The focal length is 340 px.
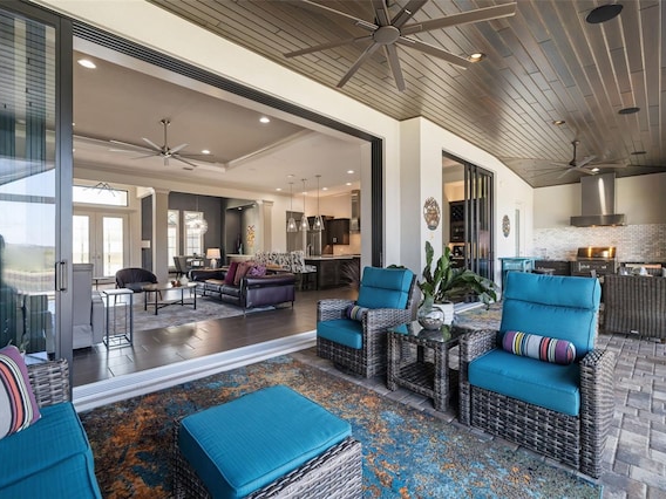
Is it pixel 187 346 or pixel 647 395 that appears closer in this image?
pixel 647 395

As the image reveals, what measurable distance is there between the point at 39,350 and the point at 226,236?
11.8 meters

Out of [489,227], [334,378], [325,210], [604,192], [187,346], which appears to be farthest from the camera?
[325,210]

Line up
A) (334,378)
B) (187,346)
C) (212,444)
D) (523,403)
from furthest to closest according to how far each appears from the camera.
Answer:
(187,346) > (334,378) > (523,403) > (212,444)

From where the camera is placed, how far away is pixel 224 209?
1400 cm

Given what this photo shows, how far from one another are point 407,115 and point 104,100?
14.0 feet

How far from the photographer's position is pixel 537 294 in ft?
8.17

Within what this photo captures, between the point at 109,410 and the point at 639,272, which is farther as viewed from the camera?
the point at 639,272

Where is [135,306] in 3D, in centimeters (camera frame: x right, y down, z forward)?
(-389, 112, 676)

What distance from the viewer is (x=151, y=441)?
7.02ft

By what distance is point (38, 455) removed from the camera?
1298mm

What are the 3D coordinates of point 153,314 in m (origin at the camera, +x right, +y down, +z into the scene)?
(-3.10, 1.12, 5.90)

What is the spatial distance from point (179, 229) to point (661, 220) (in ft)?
48.9

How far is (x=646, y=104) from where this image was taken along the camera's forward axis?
14.9 feet

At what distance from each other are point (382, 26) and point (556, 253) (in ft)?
33.5

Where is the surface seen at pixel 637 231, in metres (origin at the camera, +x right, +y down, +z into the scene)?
(8.00, -0.48, 8.71)

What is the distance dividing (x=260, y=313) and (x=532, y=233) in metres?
8.97

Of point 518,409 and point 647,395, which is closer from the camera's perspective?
point 518,409

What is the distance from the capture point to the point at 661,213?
8393 millimetres

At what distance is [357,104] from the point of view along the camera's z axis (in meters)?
4.63

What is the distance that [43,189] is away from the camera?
2.40 meters

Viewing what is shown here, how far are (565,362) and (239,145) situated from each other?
20.9 ft

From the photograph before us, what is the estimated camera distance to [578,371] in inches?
79.7
